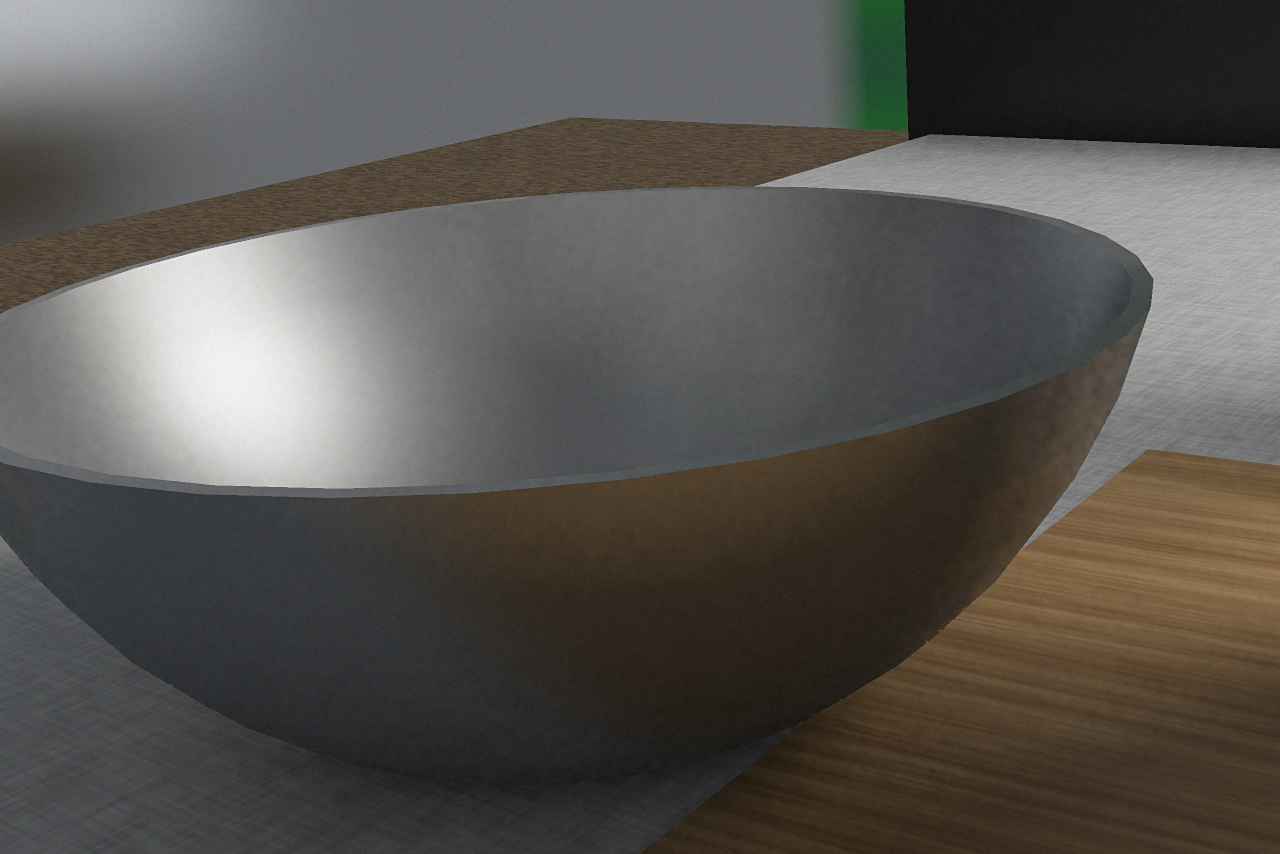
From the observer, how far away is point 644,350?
0.36m

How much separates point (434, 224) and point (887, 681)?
139 mm

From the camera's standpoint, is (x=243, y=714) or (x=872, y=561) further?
(x=243, y=714)

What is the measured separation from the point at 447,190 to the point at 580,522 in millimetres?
4944

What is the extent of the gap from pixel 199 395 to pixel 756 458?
0.16 meters

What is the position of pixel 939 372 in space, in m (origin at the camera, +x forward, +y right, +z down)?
(0.327, 0.054, -0.010)

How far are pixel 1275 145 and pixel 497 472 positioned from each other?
47.9 cm

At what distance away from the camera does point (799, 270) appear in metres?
0.35

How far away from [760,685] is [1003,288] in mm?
117

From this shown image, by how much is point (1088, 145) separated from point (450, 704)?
60.2 centimetres

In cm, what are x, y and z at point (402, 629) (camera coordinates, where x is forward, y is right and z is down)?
(21.0, -2.7, 2.3)

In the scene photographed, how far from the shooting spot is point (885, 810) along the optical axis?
0.818 feet

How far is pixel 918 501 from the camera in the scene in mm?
215

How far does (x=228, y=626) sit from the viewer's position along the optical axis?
217mm

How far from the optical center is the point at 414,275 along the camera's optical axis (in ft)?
1.20

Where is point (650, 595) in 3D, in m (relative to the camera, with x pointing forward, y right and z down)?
(0.207, 0.001, 0.019)

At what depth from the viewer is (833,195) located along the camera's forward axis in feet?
1.15

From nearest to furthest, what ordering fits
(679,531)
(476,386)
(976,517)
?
(679,531) < (976,517) < (476,386)

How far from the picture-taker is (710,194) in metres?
0.36

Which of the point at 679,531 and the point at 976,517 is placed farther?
the point at 976,517

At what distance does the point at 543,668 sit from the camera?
0.21 metres

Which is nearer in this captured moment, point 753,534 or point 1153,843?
point 753,534

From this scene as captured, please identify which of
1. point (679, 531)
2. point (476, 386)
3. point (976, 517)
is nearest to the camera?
point (679, 531)
